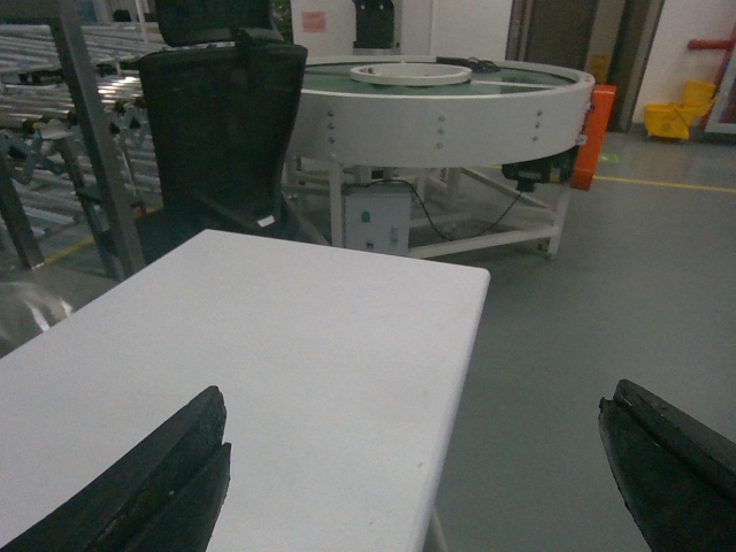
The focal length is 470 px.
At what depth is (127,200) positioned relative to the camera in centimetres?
102.7

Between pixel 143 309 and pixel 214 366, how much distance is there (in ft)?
0.54

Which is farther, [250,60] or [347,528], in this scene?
[250,60]

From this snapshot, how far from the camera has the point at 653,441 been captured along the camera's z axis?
8.9 centimetres

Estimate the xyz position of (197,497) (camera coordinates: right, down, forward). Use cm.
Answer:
(-3.4, 3.9, 8.6)

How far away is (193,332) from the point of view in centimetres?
54.8

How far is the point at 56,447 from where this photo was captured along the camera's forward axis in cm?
39.9

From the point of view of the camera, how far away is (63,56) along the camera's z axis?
0.87 m

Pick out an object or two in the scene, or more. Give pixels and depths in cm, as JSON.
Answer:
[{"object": "white desk", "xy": [289, 346], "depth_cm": 52.5}]

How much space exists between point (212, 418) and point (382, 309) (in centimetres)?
49.7

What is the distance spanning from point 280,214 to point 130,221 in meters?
0.45

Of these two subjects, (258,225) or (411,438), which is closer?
(411,438)

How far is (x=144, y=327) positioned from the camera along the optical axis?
559mm

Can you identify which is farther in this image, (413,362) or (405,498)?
(413,362)

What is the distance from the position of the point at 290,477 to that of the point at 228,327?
24.1 cm

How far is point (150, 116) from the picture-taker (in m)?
1.01

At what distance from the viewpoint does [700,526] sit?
77mm

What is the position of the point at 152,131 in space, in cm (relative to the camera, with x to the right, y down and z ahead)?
(-50.8, -35.1, 103.7)
